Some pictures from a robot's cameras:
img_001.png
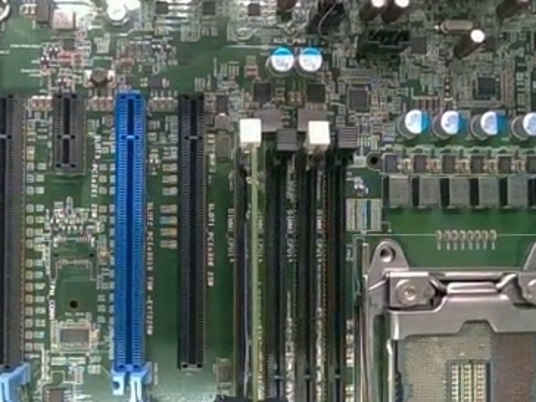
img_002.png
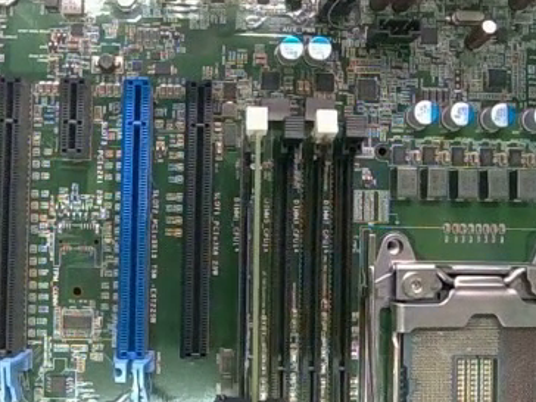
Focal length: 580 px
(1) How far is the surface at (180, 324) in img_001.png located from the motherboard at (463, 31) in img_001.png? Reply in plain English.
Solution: Straight-line distance, the surface at (180, 324) in img_001.png to the motherboard at (463, 31) in img_001.png: 142 mm.
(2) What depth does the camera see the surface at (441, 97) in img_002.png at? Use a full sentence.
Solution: The camera sees the surface at (441, 97) in img_002.png at a depth of 206 mm.
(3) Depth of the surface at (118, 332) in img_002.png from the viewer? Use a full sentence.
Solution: The surface at (118, 332) in img_002.png sits 183 mm from the camera.
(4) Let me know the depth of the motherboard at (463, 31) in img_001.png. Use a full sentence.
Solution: Relative to the camera, the motherboard at (463, 31) in img_001.png sits at a depth of 210 mm.
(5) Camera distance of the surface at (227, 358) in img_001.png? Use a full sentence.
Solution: The camera depth at the surface at (227, 358) in img_001.png is 197 mm.
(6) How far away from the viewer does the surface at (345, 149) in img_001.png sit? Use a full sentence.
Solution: Measured from the camera, the surface at (345, 149) in img_001.png is 184 mm away.
